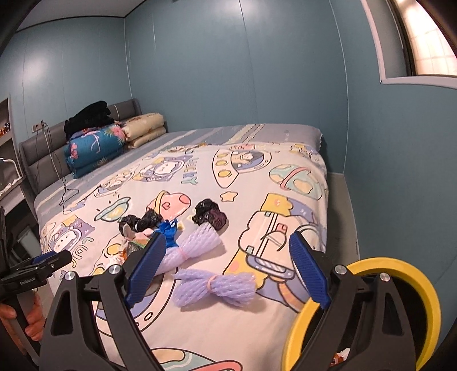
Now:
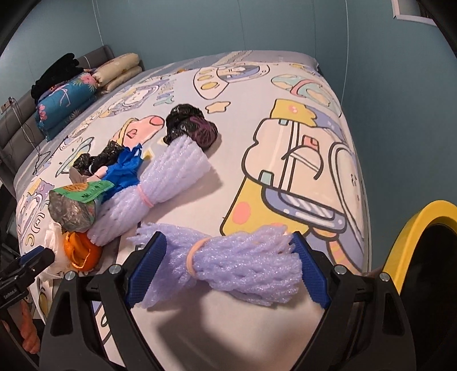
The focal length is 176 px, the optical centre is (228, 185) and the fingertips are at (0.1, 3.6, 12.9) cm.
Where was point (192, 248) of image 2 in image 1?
[210, 279]
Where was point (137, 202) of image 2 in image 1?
[179, 256]
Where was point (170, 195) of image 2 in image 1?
[198, 254]
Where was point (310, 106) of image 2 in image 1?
[291, 198]
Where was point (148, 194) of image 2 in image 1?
[185, 252]
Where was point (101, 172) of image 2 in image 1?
[148, 232]
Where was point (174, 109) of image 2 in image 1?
[201, 203]
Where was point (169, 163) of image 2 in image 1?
[199, 239]
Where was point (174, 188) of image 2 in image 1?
[200, 251]
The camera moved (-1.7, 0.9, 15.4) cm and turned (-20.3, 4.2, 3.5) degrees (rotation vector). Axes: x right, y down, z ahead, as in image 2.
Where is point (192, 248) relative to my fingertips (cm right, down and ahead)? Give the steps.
In image 1: (210, 279)
Lens distortion: too large to triangulate
Estimated depth ~ 10.9 cm
Right of the camera ~ -2.4 cm
Down from the camera ~ 4.2 cm
From the fingertips = (right, down, depth) - fingertips = (-2.4, 4.2, 10.9) - (0.1, 3.6, 12.9) = (-2.5, 0.6, -2.0) cm
Would closing now pinch that exact spot? maybe
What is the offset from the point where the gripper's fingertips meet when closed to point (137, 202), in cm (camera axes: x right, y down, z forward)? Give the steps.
In image 1: (179, 256)
Lens distortion: too large to triangulate
Estimated depth ~ 15.2 cm
Right of the camera ~ -8.7 cm
Down from the camera ~ 1.6 cm
From the fingertips = (right, down, depth) - fingertips = (-8.7, 1.6, 15.2) - (0.1, 3.6, 12.9) = (-8.8, -2.0, 2.3) cm
Would closing now pinch that exact spot? no
